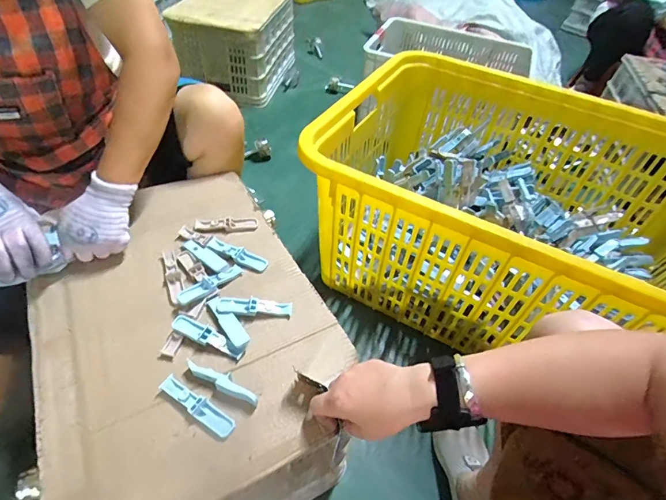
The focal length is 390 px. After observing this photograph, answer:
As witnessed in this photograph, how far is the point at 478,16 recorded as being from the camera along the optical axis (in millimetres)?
2188

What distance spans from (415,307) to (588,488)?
482 mm

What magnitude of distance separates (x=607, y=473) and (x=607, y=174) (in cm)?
115.8

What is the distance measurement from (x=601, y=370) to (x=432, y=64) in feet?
3.062

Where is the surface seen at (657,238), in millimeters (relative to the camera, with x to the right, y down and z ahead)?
(799, -28, 958)

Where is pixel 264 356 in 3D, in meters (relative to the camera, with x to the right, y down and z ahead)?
(-0.088, 0.136, 0.499)

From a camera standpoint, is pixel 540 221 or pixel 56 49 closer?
pixel 56 49

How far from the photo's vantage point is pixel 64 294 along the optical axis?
21.32 inches

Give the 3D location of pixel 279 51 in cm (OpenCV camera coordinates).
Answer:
(-24.4, -89.9, 176.0)

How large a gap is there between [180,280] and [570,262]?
1.794ft

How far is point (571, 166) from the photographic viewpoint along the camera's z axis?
4.837 ft

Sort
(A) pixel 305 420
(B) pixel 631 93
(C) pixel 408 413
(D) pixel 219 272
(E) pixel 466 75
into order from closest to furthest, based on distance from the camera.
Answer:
1. (C) pixel 408 413
2. (A) pixel 305 420
3. (D) pixel 219 272
4. (E) pixel 466 75
5. (B) pixel 631 93

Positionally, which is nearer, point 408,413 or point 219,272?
point 408,413

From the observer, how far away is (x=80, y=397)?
1.459 ft

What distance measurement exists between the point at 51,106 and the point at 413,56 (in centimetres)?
82.4

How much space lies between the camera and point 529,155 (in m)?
1.427

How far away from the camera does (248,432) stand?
0.428m

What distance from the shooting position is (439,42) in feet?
5.381

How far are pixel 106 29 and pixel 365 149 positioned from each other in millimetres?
628

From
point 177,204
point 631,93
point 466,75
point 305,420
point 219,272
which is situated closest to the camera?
point 305,420

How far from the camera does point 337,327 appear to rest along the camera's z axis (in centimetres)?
53.1

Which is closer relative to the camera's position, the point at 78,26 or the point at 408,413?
the point at 408,413

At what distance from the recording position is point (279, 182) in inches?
54.87
